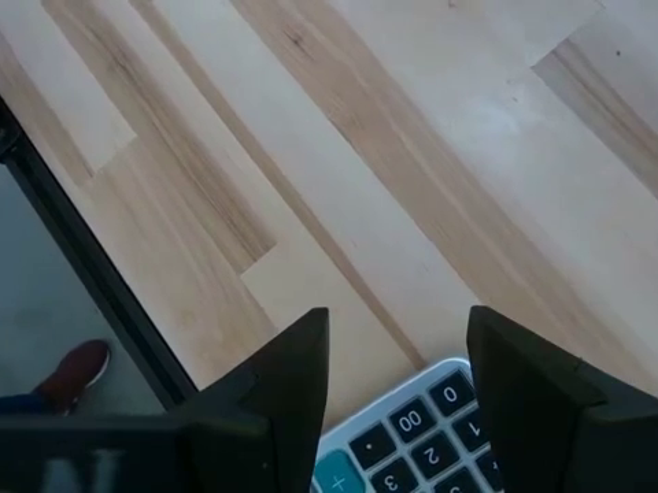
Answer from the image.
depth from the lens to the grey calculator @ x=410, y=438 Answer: About 19.2 cm.
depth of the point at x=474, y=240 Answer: About 20.8 cm.
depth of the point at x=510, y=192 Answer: About 20.5 cm.
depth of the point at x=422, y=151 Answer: About 21.7 cm.
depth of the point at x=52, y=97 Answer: About 26.9 cm.
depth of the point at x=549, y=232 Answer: About 20.0 cm.
